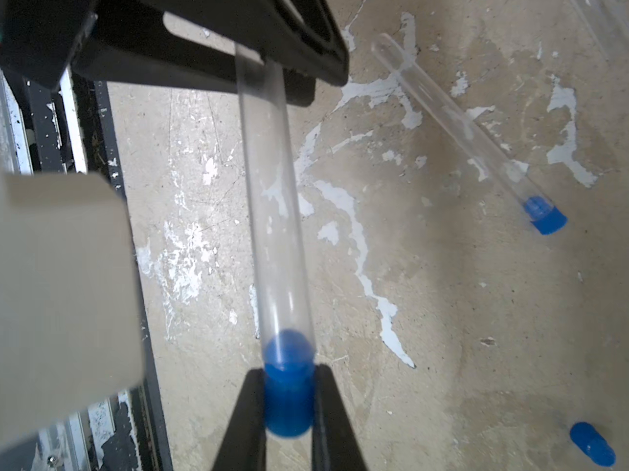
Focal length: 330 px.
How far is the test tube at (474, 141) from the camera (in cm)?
20.2
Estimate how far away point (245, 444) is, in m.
0.066
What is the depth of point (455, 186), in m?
0.223
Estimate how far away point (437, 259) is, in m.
0.229
